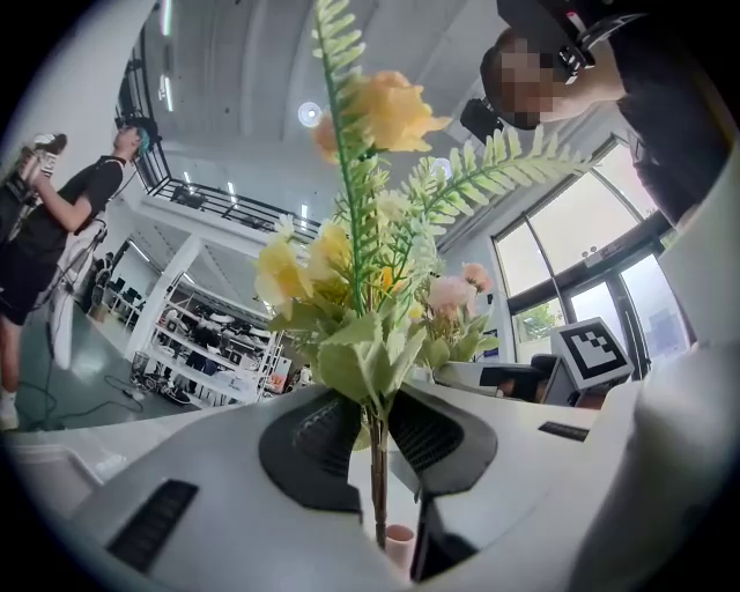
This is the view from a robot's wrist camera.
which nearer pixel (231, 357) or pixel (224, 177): Pixel (231, 357).
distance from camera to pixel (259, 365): 1.97m.
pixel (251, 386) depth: 2.00m.
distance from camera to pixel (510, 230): 2.95m.
